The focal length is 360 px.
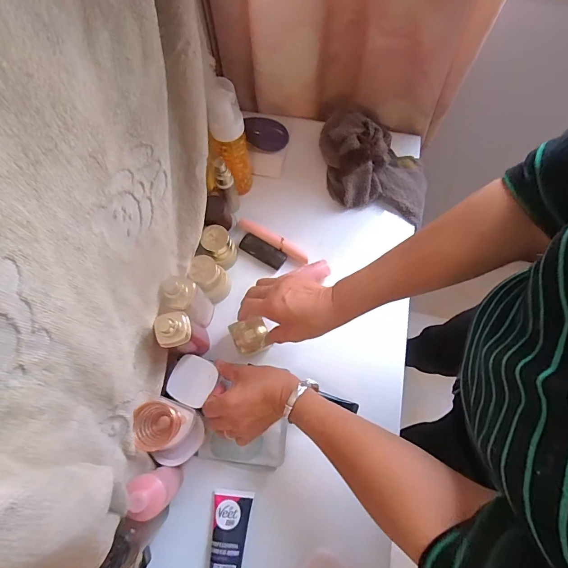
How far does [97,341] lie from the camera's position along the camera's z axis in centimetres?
29.3

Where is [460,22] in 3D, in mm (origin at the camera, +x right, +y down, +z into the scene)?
(224, -330, 449)

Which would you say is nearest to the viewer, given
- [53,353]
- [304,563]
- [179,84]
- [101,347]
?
[53,353]

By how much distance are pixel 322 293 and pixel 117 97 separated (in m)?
0.27

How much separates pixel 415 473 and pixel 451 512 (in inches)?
1.50

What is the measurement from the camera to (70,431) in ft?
0.90

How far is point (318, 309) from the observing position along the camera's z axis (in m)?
0.40

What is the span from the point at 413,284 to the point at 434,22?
0.35 metres

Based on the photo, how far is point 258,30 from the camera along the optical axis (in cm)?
49.3

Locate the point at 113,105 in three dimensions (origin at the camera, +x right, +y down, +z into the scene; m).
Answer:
(-0.124, -0.130, 0.259)

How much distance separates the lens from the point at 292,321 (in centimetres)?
39.6

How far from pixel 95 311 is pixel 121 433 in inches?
5.89

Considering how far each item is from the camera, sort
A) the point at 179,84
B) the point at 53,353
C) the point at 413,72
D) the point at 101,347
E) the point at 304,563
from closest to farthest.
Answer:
the point at 53,353 → the point at 101,347 → the point at 179,84 → the point at 304,563 → the point at 413,72

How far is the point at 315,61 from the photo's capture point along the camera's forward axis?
0.54 m

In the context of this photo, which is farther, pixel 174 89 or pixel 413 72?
pixel 413 72

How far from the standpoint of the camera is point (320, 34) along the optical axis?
20.09 inches

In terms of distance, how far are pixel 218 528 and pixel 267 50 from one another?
642mm

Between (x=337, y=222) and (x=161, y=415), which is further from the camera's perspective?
(x=337, y=222)

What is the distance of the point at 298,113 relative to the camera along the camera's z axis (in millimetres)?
627

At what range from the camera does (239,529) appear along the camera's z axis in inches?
16.92

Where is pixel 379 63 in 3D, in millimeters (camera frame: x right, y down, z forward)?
(144, -332, 535)

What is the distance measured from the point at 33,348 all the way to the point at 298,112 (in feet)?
1.83

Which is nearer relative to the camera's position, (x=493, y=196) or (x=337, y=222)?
(x=493, y=196)
